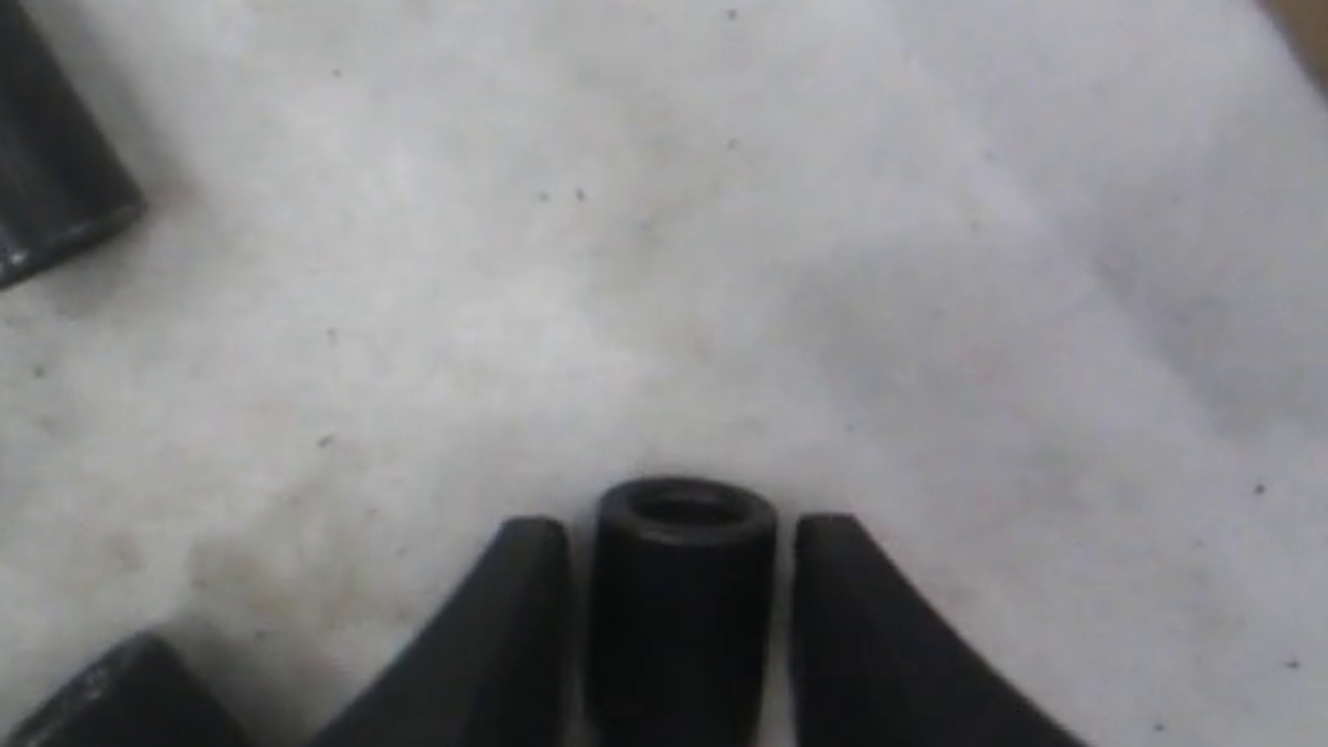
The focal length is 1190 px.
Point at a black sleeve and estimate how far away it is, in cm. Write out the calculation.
Pixel: (684, 692)
Endpoints: (581, 666), (763, 685)
Size in pixels = sqrt((763 - 581)^2 + (685 - 666)^2) = 183 px
Real size: about 1.7 cm
Distance from the camera = focal length * real size / size in pixels = 1190 * 1.7 / 183 = 11.1 cm
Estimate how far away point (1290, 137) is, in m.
0.125
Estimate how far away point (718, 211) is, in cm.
12.1
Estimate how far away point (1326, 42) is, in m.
0.120
